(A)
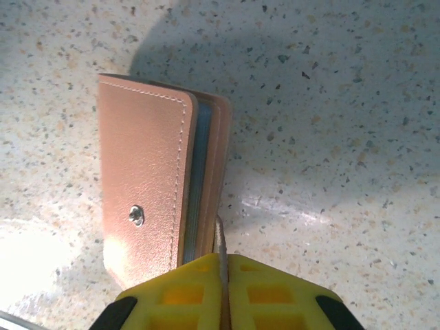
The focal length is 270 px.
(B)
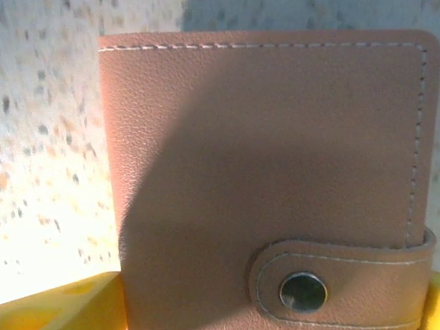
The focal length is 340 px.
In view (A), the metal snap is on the left.
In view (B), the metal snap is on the right.
